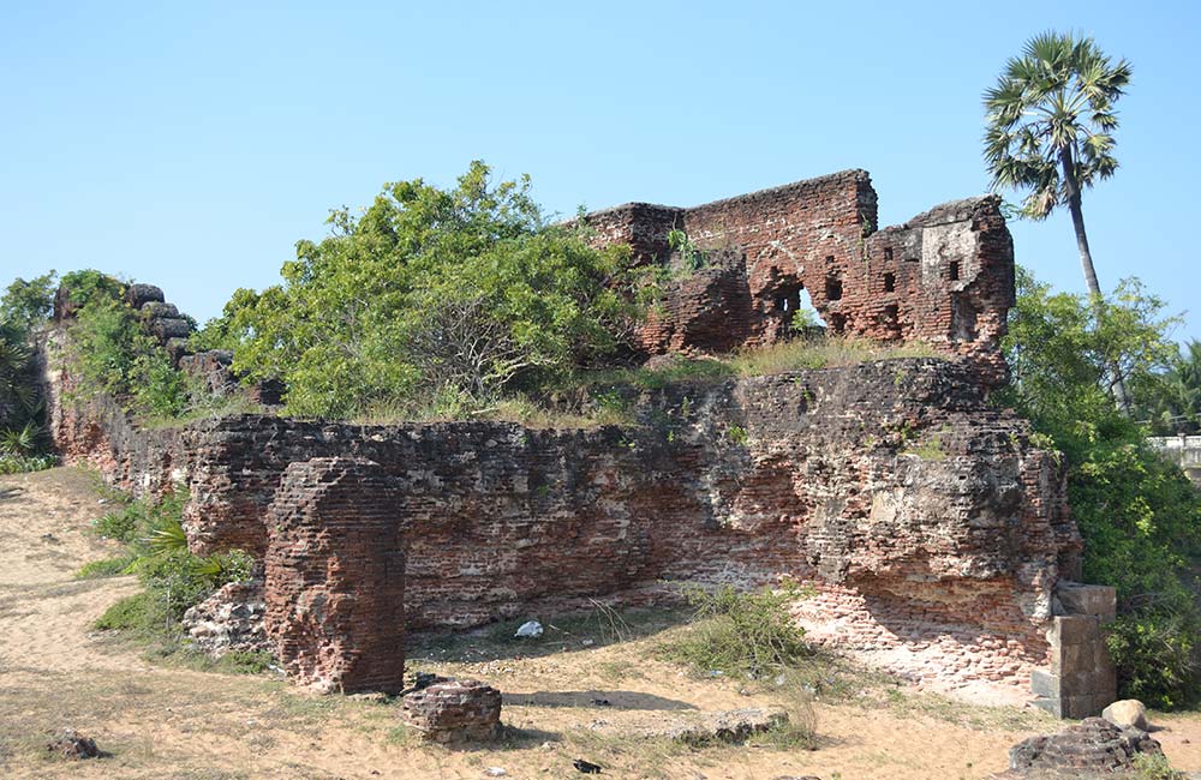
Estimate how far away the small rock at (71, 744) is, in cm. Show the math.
Endpoints: (45, 746), (103, 753)
Real size ≈ 39.2 cm
Apparent size = √((103 - 45)² + (753 - 746)²) = 58 px
Focal length ≈ 1200 px
Distance from the camera = focal length × real size / apparent size = 1200 × 39.2 / 58 = 811.0 cm
